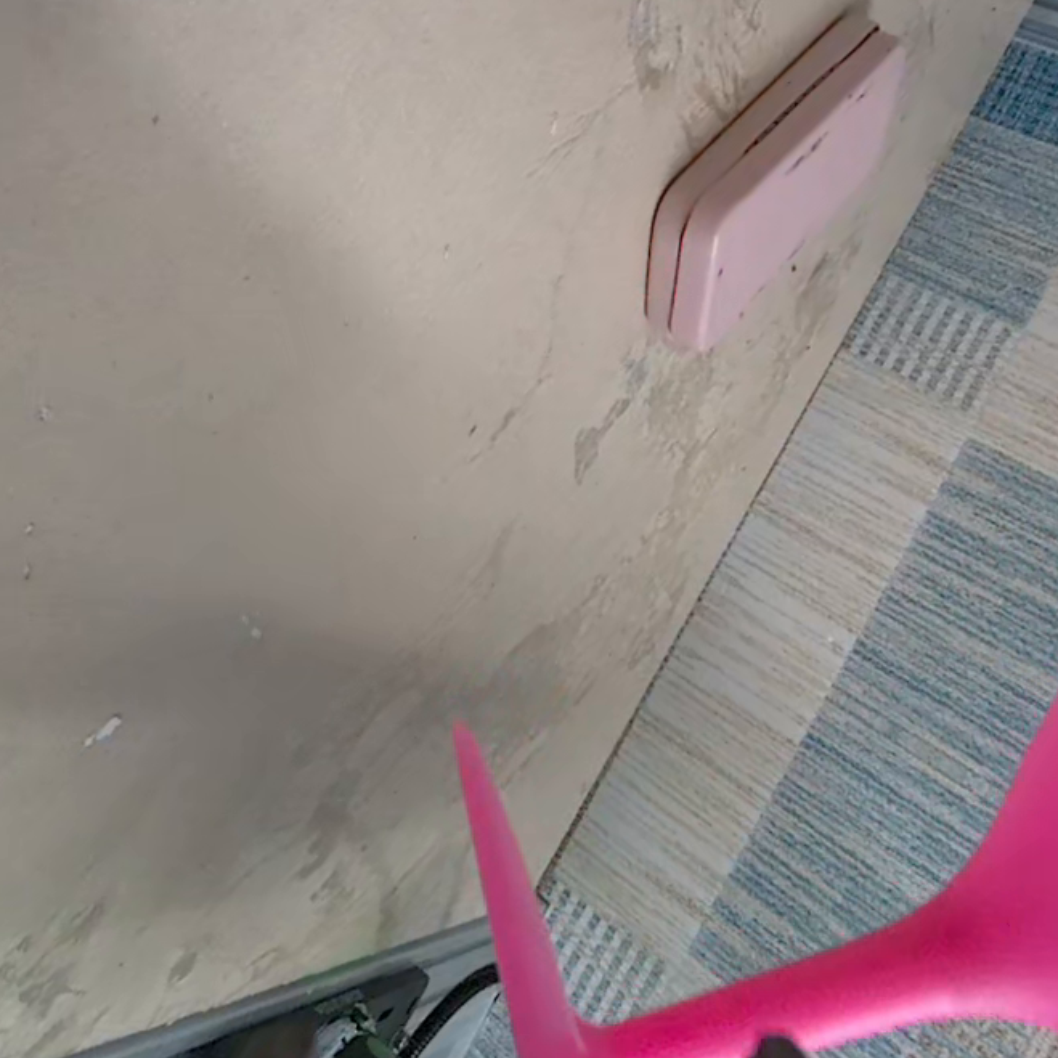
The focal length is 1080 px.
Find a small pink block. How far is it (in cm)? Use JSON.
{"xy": [785, 167], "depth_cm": 41.8}
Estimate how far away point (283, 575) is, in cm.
31.5
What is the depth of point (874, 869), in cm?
73.4
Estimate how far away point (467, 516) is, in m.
0.396
